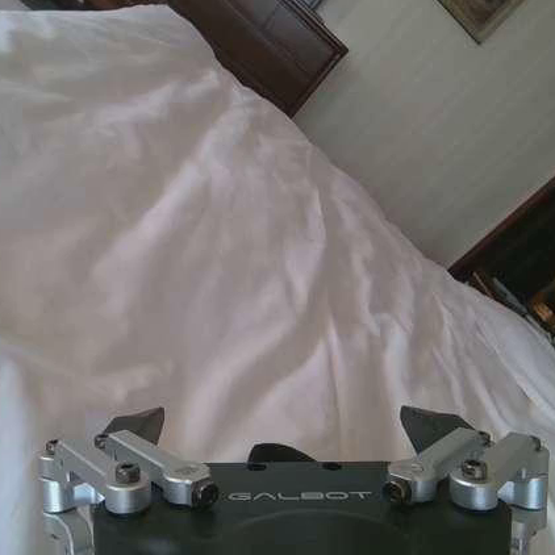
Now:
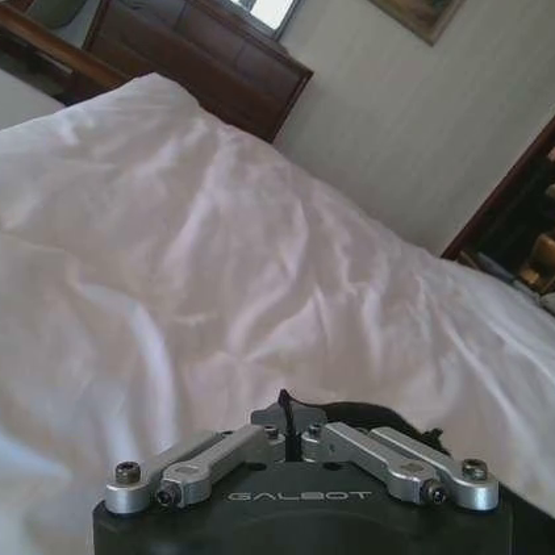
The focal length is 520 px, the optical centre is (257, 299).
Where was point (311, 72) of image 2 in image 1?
[345, 50]
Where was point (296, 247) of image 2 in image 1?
[309, 257]
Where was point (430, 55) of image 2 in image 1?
[475, 55]
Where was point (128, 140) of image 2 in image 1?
[102, 70]
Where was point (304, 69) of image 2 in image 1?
[339, 44]
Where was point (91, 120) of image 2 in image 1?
[49, 29]
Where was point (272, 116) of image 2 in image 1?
[296, 90]
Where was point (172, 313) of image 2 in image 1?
[87, 370]
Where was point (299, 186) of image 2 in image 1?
[318, 173]
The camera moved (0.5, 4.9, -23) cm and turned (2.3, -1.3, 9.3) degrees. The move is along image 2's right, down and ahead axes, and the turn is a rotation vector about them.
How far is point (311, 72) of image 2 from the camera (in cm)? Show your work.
In image 1: (345, 50)
Lens distortion: small
With the camera's turn undone = (345, 50) rotated by (-2.3, 1.3, -9.3) degrees = (316, 63)
Shift in y = 63 - 72 = -9 px, too small to triangulate
Depth ≈ 282.8 cm
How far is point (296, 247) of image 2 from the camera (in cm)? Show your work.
In image 1: (309, 257)
Lens distortion: small
With the camera's turn undone = (309, 257) rotated by (-2.3, 1.3, -9.3) degrees = (315, 269)
Shift in y = 269 - 247 = 22 px
Pixels from centre = 269 - 299 = -30 px
Depth = (focal length * move down - pixels from centre * move ahead) / shift = (520 * 4.9 - (-30) * (-23)) / 22 = (2548 - 690) / 22 = 1858 / 22 = 84.5 cm
